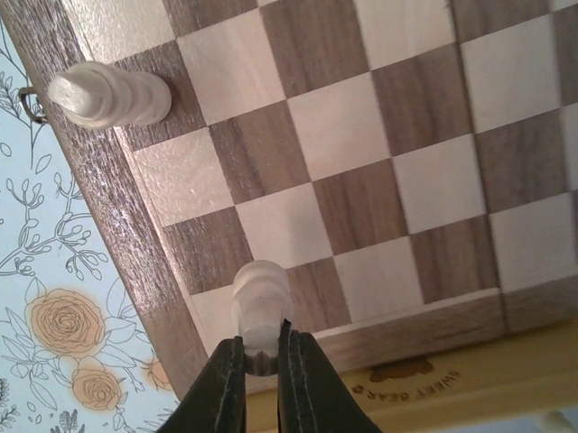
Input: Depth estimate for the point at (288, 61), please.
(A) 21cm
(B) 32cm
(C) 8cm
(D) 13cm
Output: (D)
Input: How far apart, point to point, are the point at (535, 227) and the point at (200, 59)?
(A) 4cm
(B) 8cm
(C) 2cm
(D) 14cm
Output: (D)
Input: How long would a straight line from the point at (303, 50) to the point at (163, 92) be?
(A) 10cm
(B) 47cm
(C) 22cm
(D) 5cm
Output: (D)
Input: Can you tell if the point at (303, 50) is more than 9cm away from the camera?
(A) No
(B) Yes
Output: (B)
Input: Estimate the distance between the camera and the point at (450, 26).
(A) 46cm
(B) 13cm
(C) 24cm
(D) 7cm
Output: (B)
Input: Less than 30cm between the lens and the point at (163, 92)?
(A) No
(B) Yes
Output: (B)
